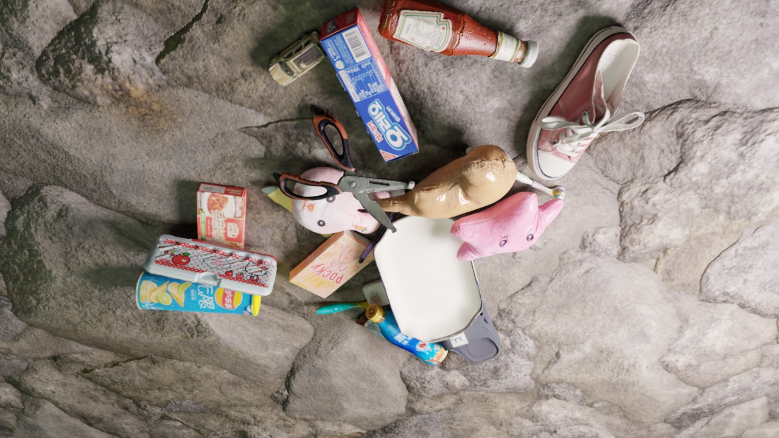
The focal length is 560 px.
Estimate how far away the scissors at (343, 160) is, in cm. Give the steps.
Opposite edges: (311, 107), (411, 189)
Real size across the view: about 19.0 cm
Apparent size = sqrt((411 - 311)^2 + (189 - 107)^2) = 129 px
Depth = focal length * real size / apparent size = 560 * 19.0 / 129 = 82.5 cm
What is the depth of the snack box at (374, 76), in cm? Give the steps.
Opposite edges: (336, 16), (404, 157)
Real size across the view: about 21.4 cm
Apparent size = sqrt((404 - 336)^2 + (157 - 16)^2) = 157 px
Depth = focal length * real size / apparent size = 560 * 21.4 / 157 = 76.3 cm
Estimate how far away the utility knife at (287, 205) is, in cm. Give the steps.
Opposite edges: (266, 186), (326, 237)
Real size across the view: about 13.2 cm
Apparent size = sqrt((326 - 266)^2 + (237 - 186)^2) = 79 px
Depth = focal length * real size / apparent size = 560 * 13.2 / 79 = 93.6 cm
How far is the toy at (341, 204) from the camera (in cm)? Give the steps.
Opposite edges: (293, 217), (373, 218)
Real size across the view: about 12.9 cm
Apparent size = sqrt((373 - 293)^2 + (218 - 217)^2) = 80 px
Depth = focal length * real size / apparent size = 560 * 12.9 / 80 = 90.3 cm
